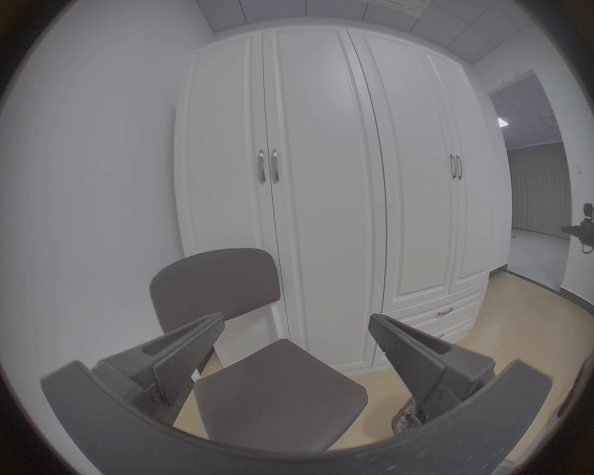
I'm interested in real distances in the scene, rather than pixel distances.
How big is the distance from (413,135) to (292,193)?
21.16 inches

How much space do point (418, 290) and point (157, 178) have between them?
4.399ft

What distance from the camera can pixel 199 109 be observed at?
1.564ft

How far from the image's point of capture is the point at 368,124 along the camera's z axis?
0.48m

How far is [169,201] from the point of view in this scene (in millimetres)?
711

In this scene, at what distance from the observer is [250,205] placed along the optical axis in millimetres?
539

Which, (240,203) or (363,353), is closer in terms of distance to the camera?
(240,203)

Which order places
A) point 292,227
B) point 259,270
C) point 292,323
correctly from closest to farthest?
point 259,270 → point 292,227 → point 292,323

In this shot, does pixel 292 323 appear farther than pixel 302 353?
Yes

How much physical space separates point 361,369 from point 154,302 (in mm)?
957

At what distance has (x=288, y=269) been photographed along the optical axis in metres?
0.57

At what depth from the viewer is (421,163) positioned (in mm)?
492

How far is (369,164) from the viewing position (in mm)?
504

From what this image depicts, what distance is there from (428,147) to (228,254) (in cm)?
84.3

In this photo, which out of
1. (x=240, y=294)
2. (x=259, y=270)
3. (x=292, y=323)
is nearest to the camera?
(x=240, y=294)

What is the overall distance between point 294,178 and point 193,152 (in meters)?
0.41

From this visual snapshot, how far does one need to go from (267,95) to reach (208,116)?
243 millimetres

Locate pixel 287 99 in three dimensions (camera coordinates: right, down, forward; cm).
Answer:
(-3.1, -50.3, 47.0)

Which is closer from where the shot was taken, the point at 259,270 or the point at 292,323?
the point at 259,270

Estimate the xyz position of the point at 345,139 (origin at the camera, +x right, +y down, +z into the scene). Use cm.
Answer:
(16.9, -34.3, 49.1)

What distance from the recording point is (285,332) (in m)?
0.62

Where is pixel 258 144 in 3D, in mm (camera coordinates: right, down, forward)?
(-132, -325, 503)

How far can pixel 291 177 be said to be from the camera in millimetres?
520
